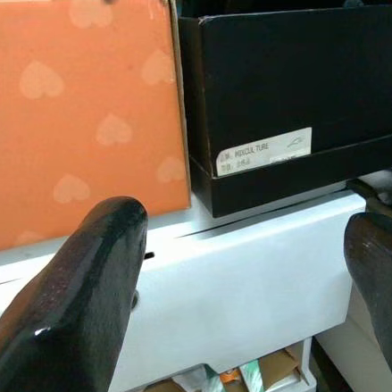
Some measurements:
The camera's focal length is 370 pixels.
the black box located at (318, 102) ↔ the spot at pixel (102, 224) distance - 201 millimetres
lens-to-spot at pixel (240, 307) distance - 318 millimetres
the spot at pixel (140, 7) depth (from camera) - 201 millimetres
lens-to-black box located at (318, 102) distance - 239 millimetres
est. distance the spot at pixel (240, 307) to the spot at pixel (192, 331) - 47 millimetres
